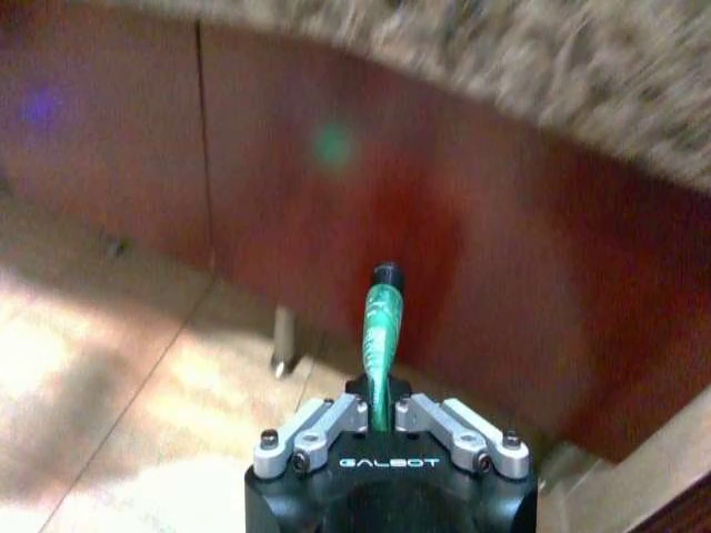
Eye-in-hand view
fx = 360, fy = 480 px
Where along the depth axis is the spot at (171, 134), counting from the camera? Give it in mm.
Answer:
548 mm.
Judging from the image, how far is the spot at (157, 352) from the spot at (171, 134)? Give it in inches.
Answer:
~15.6 in
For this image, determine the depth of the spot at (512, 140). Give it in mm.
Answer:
425 mm.
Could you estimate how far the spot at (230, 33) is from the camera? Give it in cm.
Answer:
That's 45.4 cm.
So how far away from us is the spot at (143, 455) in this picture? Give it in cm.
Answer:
65.6 cm or so.
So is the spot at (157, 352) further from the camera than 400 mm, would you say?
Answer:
yes
